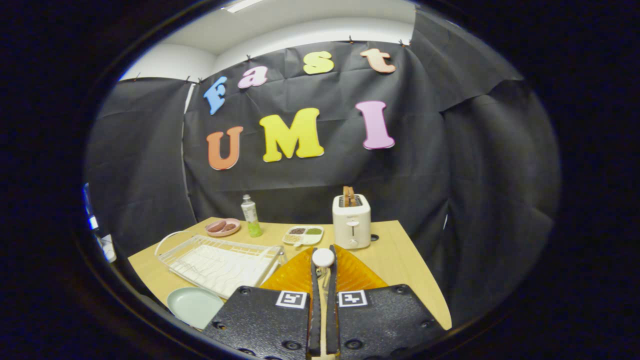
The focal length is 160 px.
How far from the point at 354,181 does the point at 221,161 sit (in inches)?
32.72

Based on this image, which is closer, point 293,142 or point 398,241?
point 398,241

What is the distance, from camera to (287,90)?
77.2 centimetres

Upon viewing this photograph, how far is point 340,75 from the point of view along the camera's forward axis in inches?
28.44

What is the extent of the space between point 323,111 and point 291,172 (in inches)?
16.40

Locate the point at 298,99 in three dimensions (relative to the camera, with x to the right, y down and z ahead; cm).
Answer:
(-14.6, -54.9, 77.7)

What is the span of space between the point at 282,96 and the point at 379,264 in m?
1.02

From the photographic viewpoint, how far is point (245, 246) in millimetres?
428

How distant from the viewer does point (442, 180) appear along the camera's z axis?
69.5cm

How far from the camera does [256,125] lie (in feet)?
2.70

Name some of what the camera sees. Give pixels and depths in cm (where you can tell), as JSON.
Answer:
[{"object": "pink dish", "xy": [222, 227], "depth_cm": 70.1}, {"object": "green-and-white bottle", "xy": [250, 216], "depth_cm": 62.5}, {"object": "white toaster", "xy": [351, 222], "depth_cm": 47.9}, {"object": "white wire dish rack", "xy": [220, 262]}, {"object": "white spoon", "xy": [322, 258]}, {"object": "table", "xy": [400, 265], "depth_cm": 36.4}]

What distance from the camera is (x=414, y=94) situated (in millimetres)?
649

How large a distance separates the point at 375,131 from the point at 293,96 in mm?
510

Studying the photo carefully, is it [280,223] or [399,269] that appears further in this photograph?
[280,223]

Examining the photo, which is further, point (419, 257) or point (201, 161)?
point (201, 161)

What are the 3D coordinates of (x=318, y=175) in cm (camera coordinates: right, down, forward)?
(-3.3, -5.1, 82.3)

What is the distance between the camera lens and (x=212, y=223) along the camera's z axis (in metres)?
0.69

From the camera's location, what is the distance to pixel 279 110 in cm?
79.7
